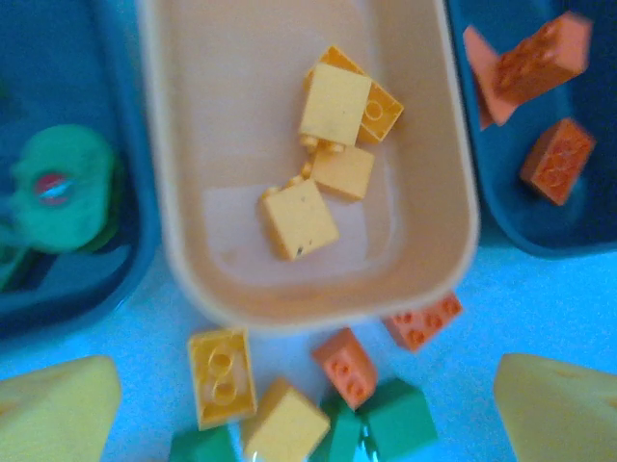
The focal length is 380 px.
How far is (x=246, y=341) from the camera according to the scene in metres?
0.211

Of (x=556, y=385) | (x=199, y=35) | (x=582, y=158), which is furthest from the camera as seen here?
(x=582, y=158)

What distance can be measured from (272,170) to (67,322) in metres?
0.142

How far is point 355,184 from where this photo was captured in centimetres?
24.3

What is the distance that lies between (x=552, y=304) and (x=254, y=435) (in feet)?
0.820

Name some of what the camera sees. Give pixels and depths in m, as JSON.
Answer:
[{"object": "yellow tub", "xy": [317, 314], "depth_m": 0.189}]

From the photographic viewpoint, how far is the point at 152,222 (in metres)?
0.166

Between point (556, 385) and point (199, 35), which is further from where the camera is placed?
point (199, 35)

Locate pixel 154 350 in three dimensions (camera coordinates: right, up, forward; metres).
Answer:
(-0.086, -0.069, 0.220)

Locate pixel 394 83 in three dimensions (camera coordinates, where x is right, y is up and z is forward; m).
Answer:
(0.062, 0.102, 0.256)

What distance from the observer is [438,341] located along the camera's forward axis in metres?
0.268

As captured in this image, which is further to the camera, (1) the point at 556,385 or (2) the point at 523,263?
(2) the point at 523,263

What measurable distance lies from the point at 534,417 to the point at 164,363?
0.642 ft

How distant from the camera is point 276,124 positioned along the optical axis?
0.248 metres

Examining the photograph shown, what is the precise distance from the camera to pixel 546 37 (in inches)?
8.79

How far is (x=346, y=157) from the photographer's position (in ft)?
0.796

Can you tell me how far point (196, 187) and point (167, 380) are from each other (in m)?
0.116

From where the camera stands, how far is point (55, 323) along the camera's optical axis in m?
0.158
